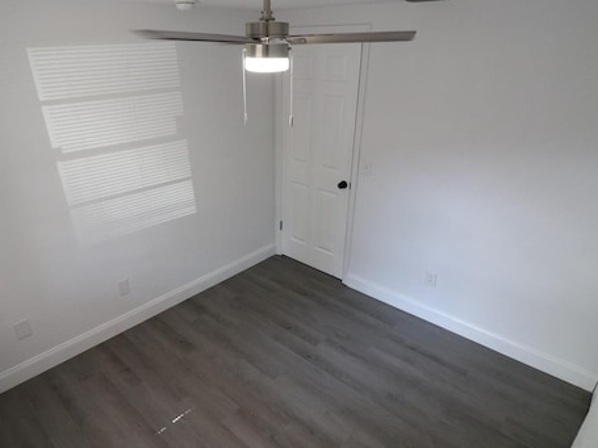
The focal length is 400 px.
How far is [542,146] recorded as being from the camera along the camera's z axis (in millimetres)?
2551

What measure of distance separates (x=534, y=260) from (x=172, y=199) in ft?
8.48

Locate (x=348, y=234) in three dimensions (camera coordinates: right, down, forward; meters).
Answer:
(0.44, 0.10, 3.68)

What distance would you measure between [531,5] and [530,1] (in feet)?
0.07

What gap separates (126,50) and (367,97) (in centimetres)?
175

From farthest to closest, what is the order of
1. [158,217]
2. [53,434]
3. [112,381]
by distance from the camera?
1. [158,217]
2. [112,381]
3. [53,434]

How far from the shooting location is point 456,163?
9.55 ft

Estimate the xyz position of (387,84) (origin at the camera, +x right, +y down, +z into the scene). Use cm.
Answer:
(63, -101, 307)

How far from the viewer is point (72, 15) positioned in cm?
228

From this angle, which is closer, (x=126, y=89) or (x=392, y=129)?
(x=126, y=89)

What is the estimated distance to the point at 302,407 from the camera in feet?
8.18

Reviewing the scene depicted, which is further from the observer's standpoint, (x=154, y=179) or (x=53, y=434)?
(x=154, y=179)

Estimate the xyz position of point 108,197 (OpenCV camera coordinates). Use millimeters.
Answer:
(-1335, -183, 2705)

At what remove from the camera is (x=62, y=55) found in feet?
7.49

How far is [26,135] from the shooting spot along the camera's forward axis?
224 cm

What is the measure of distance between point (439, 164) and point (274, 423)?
6.81 ft

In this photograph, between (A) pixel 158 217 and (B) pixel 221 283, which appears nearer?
(A) pixel 158 217

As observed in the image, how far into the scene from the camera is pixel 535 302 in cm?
282

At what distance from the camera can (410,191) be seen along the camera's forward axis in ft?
10.5

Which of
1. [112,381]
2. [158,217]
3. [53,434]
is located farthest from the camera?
[158,217]

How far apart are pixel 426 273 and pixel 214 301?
1.79 m

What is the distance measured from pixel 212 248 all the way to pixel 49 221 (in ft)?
4.75

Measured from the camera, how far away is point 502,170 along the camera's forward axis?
107 inches
